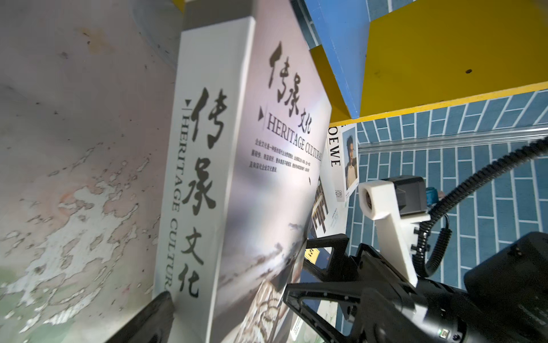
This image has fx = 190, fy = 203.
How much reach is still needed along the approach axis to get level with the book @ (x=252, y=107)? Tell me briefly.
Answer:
Around 1.4 centimeters to go.
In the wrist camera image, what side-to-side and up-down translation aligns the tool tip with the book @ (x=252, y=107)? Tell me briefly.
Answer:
The move is 0.4 centimeters left and 8.0 centimeters up.
